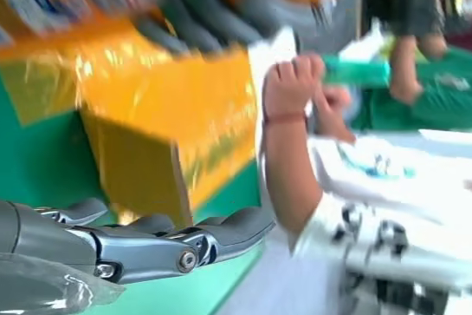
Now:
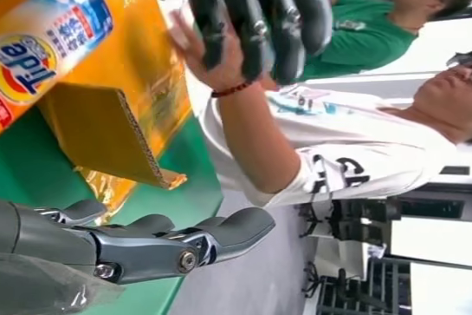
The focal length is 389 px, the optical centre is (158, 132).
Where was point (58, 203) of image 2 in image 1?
hidden
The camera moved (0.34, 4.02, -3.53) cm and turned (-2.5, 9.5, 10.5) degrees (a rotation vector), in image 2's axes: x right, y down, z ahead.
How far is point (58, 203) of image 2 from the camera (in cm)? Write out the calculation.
Same point in image 1: hidden, so can't triangulate
Depth by eye ≈ 41.7 cm
